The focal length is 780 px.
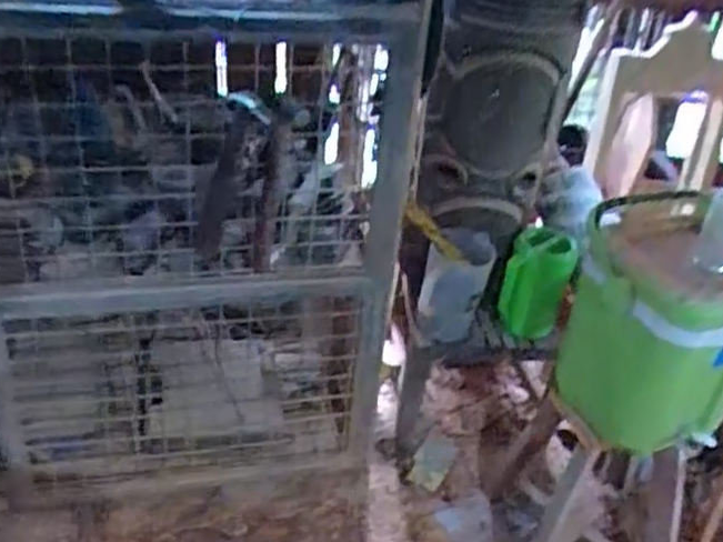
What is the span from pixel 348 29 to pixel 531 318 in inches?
28.26

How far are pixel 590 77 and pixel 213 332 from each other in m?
1.26

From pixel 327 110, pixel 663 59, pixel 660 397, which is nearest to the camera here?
pixel 660 397

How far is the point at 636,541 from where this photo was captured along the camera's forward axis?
1.69m

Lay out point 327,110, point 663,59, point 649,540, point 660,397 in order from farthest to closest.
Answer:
point 663,59, point 649,540, point 327,110, point 660,397

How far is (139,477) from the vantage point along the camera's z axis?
1672 mm

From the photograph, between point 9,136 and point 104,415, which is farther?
point 104,415

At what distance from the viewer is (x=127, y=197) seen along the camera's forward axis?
1.41 metres

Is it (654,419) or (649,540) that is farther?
(649,540)

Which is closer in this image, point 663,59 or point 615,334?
point 615,334

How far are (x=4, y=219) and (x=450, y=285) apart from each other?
0.85m

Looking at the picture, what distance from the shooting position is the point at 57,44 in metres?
1.14

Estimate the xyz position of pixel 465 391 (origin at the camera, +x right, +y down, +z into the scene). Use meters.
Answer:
(0.282, 0.326, 2.119)

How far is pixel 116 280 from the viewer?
4.514ft

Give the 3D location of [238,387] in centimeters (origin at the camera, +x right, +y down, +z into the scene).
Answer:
(-28.0, 26.4, 177.8)

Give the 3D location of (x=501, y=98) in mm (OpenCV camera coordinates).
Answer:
(286, -353, 1602)

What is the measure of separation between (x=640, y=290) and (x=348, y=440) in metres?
0.76

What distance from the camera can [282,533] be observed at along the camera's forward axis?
5.586 feet

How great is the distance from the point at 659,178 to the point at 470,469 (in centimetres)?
93.4

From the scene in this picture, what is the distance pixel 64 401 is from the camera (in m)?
1.62

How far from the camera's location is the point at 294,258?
1.49m

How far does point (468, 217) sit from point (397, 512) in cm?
69.2

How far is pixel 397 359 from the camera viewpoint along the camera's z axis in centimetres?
205.3
